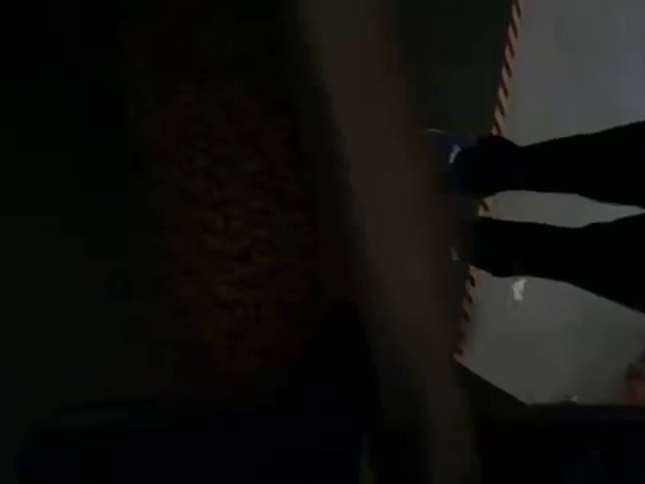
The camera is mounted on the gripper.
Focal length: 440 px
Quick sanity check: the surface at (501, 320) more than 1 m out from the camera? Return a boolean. true
